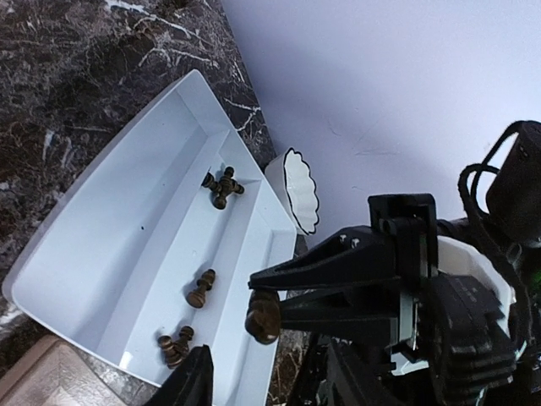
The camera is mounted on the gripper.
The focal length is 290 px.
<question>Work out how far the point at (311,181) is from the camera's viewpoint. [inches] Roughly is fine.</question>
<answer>20 inches or so.</answer>
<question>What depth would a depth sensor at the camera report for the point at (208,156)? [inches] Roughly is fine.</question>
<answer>Roughly 11 inches.</answer>
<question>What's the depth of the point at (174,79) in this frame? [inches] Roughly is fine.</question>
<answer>Depth: 12 inches.</answer>
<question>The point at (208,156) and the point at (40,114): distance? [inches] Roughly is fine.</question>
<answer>~7 inches</answer>
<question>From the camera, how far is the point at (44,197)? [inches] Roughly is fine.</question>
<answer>Approximately 6 inches.</answer>
